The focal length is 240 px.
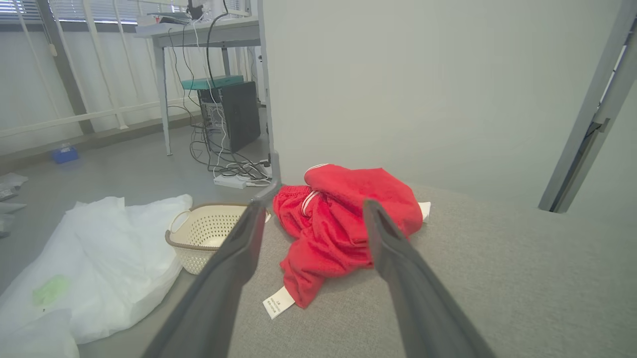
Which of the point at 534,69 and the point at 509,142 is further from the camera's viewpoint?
the point at 509,142

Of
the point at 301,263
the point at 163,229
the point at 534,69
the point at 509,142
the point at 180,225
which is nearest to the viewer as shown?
the point at 301,263

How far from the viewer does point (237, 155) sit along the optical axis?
5.799 ft

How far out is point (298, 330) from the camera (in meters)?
0.247

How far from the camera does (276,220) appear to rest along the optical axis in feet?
1.367

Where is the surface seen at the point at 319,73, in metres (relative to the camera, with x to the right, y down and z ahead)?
(0.005, -0.343, 0.835)

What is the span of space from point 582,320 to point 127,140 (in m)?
2.780

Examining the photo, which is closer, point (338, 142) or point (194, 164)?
point (338, 142)

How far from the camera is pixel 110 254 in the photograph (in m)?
0.759

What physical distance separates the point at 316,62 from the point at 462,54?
0.435 meters

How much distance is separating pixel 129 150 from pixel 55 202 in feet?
2.362

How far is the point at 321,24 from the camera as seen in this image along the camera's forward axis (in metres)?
0.760

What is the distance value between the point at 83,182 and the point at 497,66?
214.5 cm

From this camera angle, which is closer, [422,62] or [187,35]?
[422,62]

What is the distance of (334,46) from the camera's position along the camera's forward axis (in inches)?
30.31

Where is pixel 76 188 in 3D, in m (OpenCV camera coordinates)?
(-1.465, 0.082, 1.433)

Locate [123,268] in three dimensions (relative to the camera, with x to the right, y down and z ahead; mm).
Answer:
(-590, 287, 727)

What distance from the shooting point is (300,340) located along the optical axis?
0.238 metres

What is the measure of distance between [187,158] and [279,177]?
941 mm

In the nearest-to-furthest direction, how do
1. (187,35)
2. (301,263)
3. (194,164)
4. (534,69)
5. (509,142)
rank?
(301,263)
(534,69)
(509,142)
(187,35)
(194,164)

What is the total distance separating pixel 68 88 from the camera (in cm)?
173.4

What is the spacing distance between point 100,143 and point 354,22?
232.0cm

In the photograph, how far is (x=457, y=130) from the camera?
689 mm
